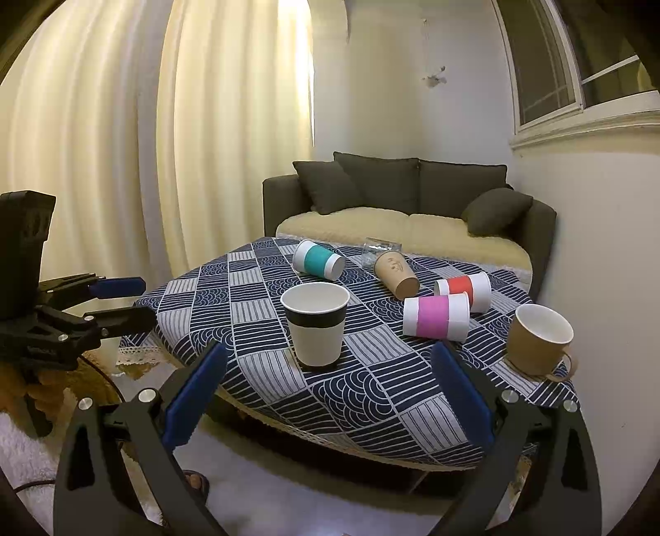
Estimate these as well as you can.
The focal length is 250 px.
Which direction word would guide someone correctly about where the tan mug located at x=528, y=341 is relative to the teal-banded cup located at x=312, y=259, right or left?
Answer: Right.
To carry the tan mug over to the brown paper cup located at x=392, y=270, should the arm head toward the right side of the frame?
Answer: No.
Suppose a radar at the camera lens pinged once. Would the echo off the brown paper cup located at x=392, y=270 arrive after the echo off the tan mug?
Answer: Yes.
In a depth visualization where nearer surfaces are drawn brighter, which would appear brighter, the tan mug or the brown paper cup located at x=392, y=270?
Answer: The tan mug.
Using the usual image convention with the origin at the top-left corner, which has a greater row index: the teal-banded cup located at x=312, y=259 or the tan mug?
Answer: The tan mug.
